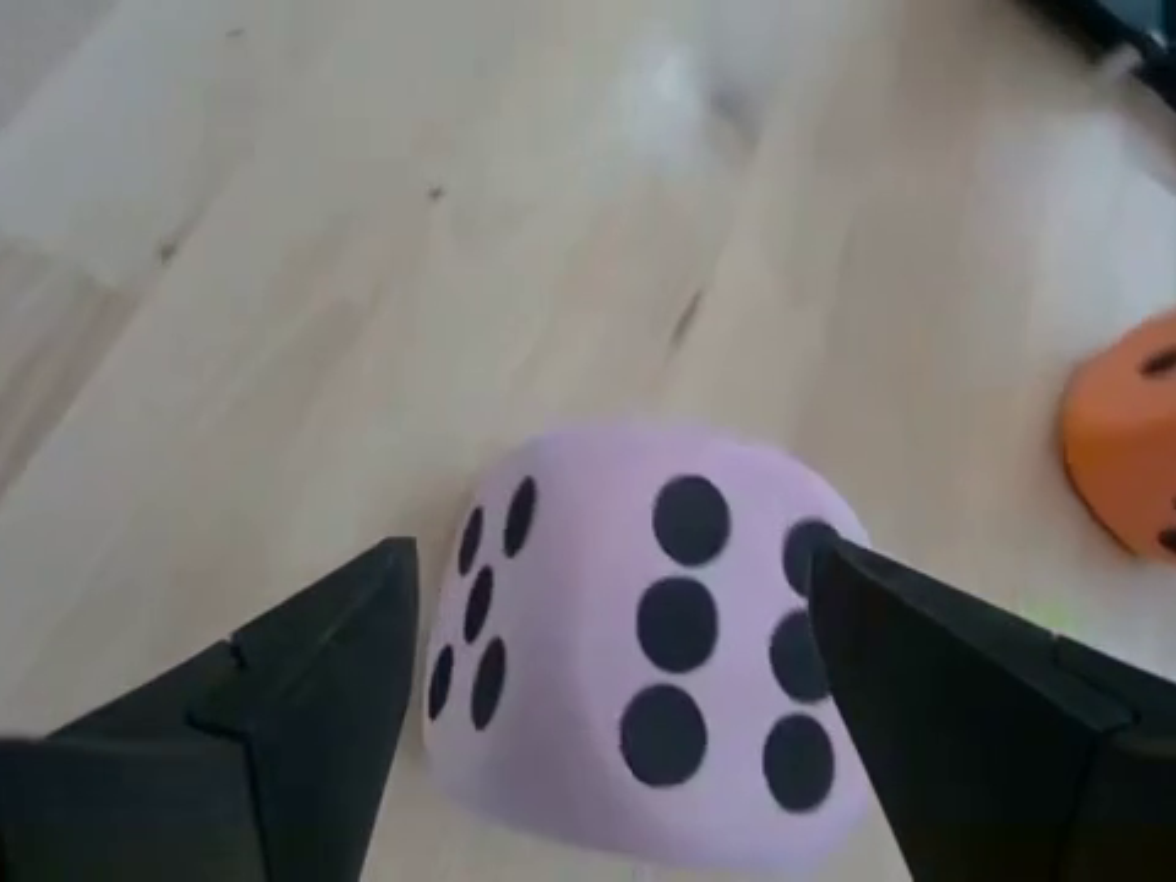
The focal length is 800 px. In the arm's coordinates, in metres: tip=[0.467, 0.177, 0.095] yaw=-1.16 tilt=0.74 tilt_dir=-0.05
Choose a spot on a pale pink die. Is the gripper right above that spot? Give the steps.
Pale pink die: pixel (662, 638)
Going straight down, the gripper lands at: (488, 607)
Gap right in the picture ≈ 0.023 m
Gap up in the picture ≈ -0.007 m
Picture right, in the arm's axes = (cos(yaw), sin(yaw)) = (cos(-1.16), sin(-1.16)) = (0.399, -0.917)
Picture up, in the arm's axes = (-sin(yaw), cos(yaw)) = (0.917, 0.399)
Move = gap right × picture right + gap up × picture up = 0.023 × (0.399, -0.917) + (-0.007) × (0.917, 0.399) = (0.003, -0.024) m
Goal = tip + move = (0.467, 0.177) + (0.003, -0.024) = (0.470, 0.153) m
Length of the move = √(0.003² + (-0.024)²) = 0.024 m
Lined up (within 0.02 m)? 0.024 ≥ 0.02, so no
